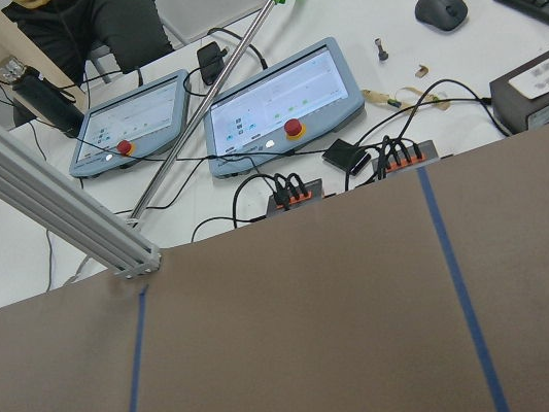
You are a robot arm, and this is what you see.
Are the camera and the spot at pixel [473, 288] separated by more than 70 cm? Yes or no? No
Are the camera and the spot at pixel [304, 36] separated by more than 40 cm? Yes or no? Yes
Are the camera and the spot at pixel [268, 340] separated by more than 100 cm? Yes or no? No
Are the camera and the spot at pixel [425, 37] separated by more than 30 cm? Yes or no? Yes
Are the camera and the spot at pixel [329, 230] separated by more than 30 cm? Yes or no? Yes
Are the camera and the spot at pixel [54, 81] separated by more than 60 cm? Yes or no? Yes
